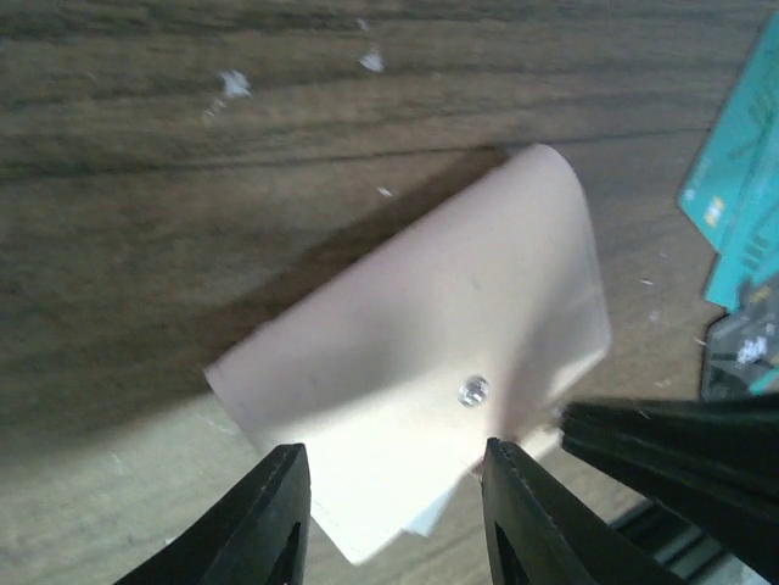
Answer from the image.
### What's the distance from the claw tips to the pale card holder at column 431, row 350 in centimetres?
3.1 centimeters.

